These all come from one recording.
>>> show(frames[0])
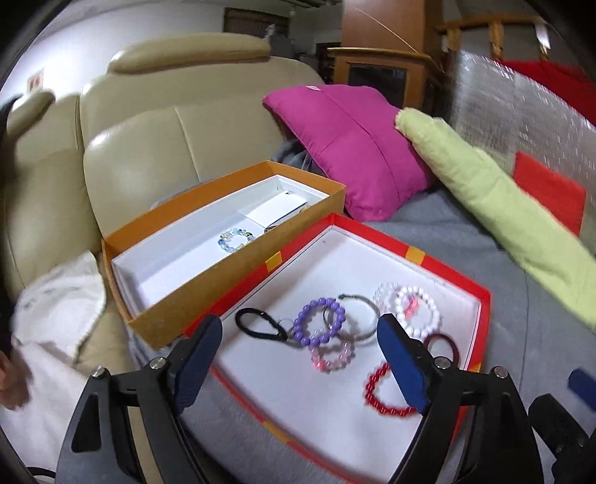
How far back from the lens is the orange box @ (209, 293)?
23.3cm

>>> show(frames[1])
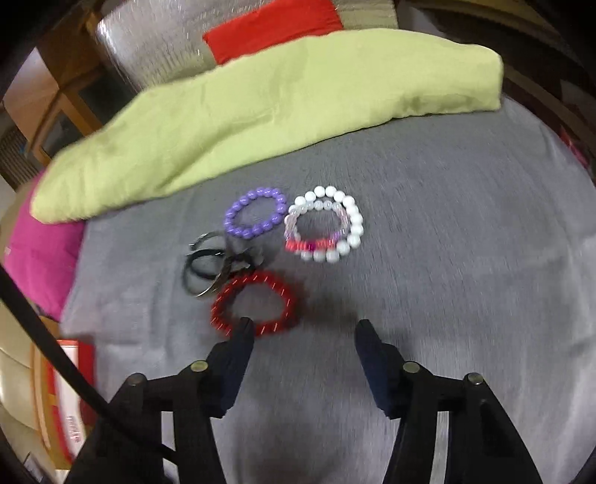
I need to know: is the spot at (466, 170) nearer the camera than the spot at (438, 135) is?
yes

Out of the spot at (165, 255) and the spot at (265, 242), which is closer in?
the spot at (265, 242)

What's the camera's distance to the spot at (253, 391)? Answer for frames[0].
18.5cm

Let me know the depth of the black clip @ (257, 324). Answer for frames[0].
23.9cm

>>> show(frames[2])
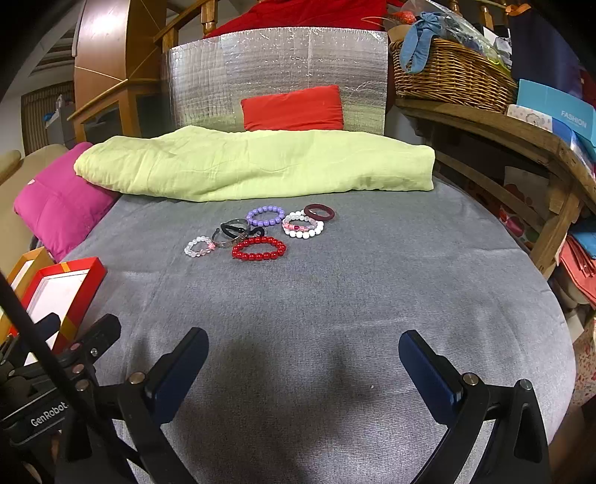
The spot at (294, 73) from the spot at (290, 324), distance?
98.2cm

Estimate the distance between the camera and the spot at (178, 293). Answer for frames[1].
19.5cm

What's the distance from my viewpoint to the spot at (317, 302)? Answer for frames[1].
15.2cm

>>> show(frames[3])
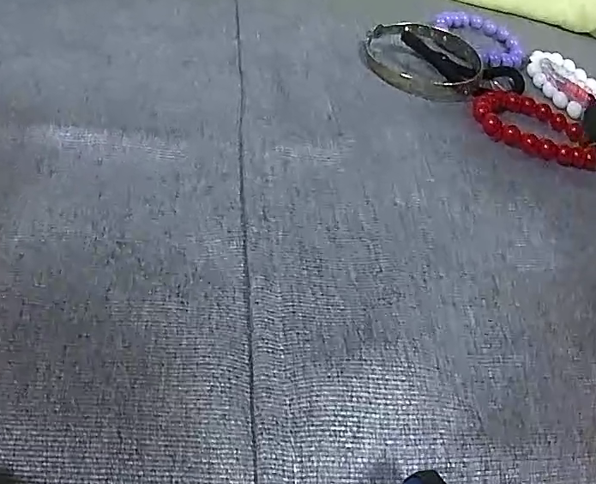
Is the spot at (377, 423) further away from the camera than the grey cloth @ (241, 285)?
no

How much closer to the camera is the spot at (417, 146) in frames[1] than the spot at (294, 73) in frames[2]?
51.8cm

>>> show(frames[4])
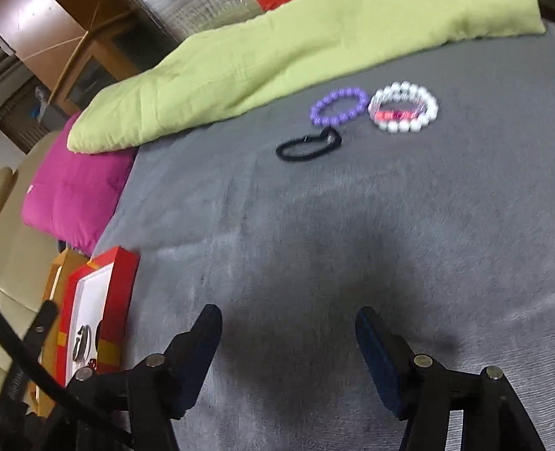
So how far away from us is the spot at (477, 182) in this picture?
12.8cm

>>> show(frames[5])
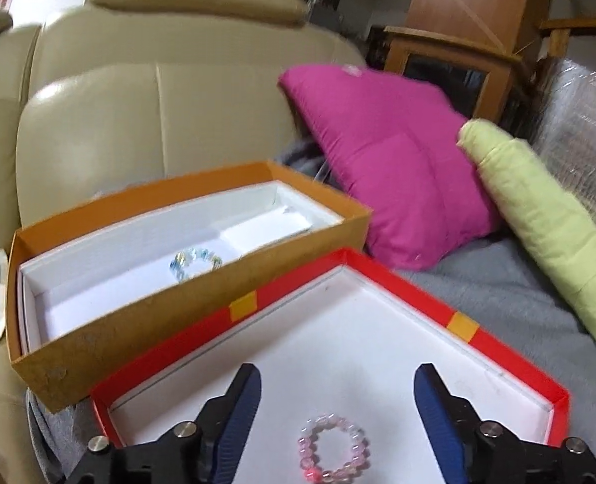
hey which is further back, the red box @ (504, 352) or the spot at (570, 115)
the spot at (570, 115)

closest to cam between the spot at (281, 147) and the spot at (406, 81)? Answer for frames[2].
the spot at (281, 147)

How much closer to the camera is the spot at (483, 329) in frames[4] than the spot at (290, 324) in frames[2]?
12.1cm

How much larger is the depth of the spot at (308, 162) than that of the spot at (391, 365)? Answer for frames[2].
27.6cm

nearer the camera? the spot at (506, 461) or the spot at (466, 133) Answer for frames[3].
the spot at (506, 461)

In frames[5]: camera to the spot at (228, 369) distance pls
20.7cm

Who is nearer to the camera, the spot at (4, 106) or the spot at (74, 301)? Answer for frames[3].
the spot at (74, 301)

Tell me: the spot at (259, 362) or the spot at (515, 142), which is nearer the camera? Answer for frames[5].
the spot at (259, 362)

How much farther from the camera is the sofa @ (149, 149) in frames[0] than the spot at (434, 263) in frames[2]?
7.4cm

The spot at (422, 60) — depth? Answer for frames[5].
79.7cm

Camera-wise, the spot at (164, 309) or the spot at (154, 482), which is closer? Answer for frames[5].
the spot at (154, 482)

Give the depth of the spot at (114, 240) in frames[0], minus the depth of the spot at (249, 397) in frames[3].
15.0cm

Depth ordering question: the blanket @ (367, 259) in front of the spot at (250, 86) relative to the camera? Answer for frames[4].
yes

